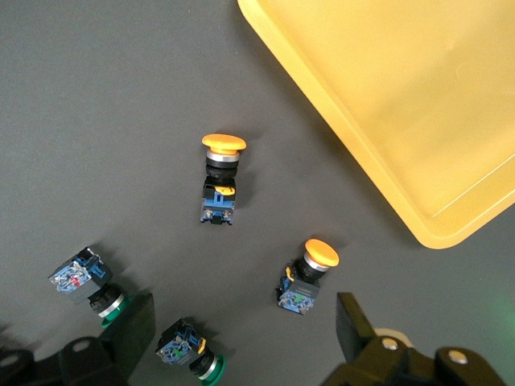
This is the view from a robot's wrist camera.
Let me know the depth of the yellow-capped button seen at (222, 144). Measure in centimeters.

Maybe 26.0 cm.

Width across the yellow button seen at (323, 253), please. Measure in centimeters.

The yellow button seen at (323, 253): about 3.6 cm.

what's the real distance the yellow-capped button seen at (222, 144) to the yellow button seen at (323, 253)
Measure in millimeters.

My estimate is 151 mm.

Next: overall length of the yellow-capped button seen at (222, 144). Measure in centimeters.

I make the yellow-capped button seen at (222, 144) about 3.8 cm.

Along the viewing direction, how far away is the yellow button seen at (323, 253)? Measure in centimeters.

Somewhere near 31.7 cm.

